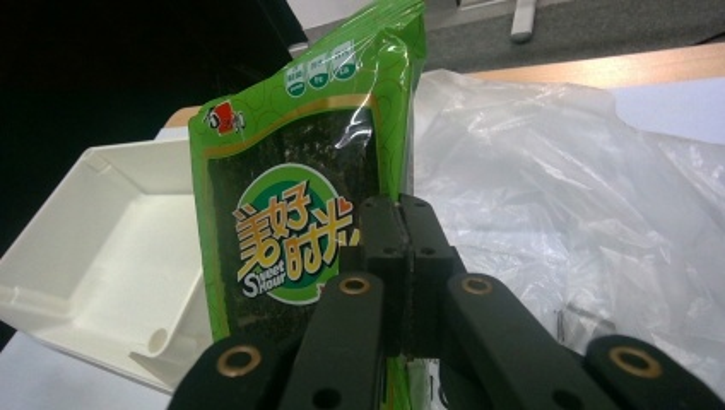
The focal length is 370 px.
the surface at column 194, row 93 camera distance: 137 centimetres.
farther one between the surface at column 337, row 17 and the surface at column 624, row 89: The surface at column 337, row 17.
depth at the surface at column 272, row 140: 15 centimetres.
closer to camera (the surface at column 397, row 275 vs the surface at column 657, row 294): The surface at column 397, row 275.
